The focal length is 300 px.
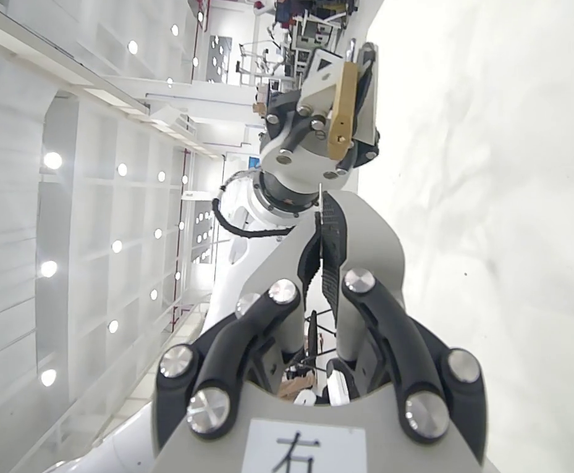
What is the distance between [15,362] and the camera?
3.239 meters

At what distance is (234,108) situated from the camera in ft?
16.705

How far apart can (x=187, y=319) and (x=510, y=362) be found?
725.2 centimetres

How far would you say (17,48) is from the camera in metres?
2.544

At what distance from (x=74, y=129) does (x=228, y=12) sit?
160.53 inches

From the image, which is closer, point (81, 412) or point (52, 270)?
point (52, 270)

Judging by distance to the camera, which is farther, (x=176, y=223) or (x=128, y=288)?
(x=176, y=223)

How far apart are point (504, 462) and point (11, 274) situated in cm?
415.4

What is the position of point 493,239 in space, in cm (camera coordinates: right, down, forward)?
(17.2, 0.3, 22.7)

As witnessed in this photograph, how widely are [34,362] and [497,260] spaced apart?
15.409 feet

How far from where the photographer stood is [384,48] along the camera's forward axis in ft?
1.570

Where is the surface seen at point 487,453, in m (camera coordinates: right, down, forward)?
(0.167, 0.182, 0.235)

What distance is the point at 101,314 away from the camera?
15.453ft

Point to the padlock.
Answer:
(343, 110)

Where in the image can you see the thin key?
(320, 194)

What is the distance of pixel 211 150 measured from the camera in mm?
6366

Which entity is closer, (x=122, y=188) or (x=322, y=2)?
(x=322, y=2)

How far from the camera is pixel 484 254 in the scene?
239 millimetres

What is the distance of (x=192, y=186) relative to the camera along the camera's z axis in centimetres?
670.2
